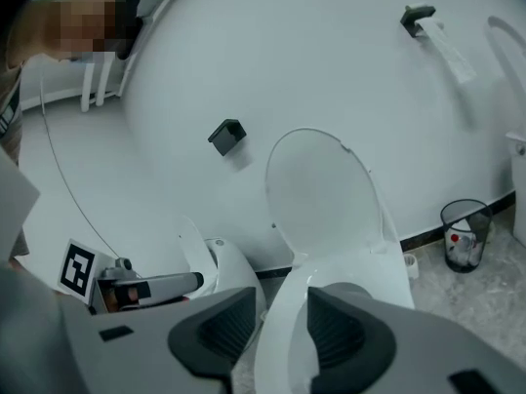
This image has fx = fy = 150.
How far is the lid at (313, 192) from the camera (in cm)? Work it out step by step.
Actual span ≈ 33.8 cm
Opposite edges: (267, 201), (371, 181)
Span in the image = √((371 − 267)² + (201 − 181)²) = 106 px
Distance = focal length × actual span ÷ span in the image = 150 × 33.8 ÷ 106 = 47.8 cm
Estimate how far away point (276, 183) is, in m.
0.50
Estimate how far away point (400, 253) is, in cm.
33.6
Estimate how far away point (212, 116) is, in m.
0.73
